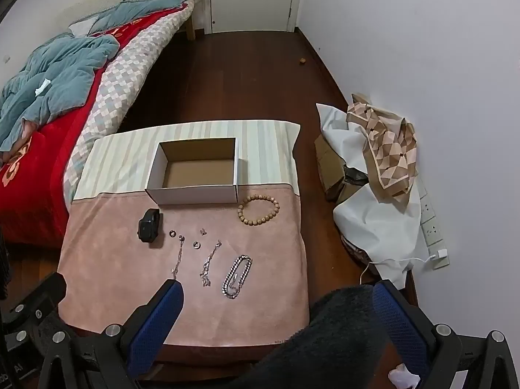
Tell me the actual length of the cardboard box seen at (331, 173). 24.2cm
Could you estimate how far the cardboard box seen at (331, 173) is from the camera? 87.6cm
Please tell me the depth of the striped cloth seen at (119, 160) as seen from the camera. 47.4cm
